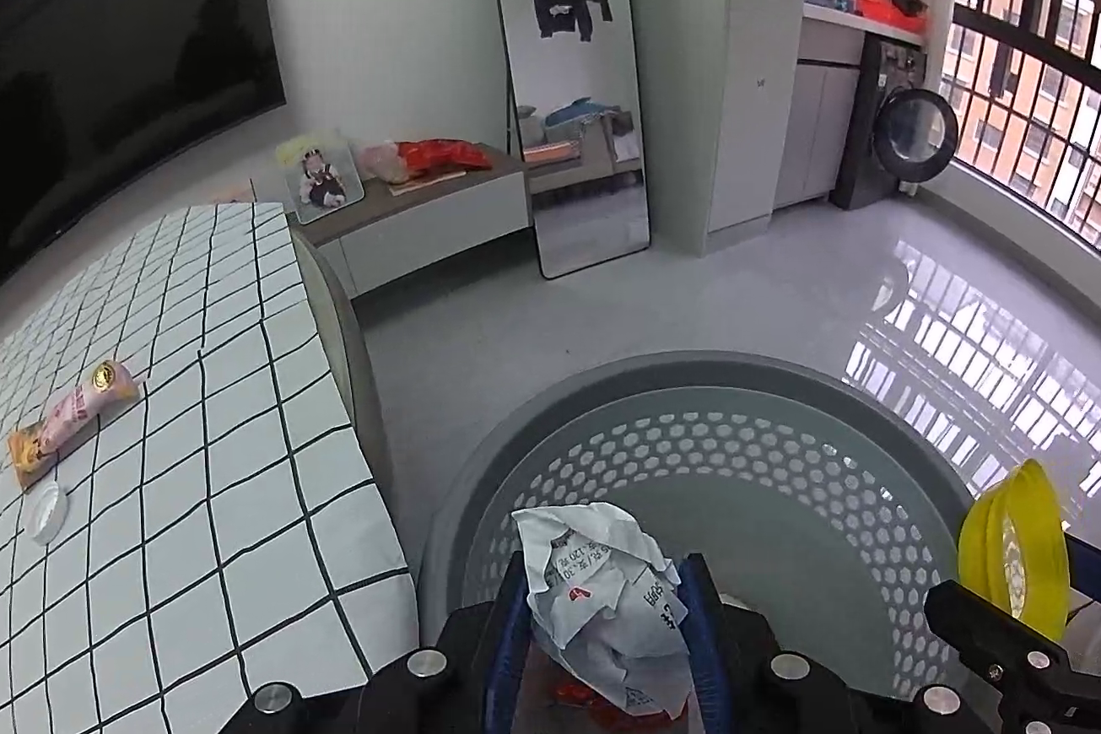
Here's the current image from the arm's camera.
> how wide would u say the white paper at (607, 608) is
Give it in cm.
3.1 centimetres.
> Could you estimate how far the white paper at (607, 608) is from the camera, in cm?
10.3 centimetres.
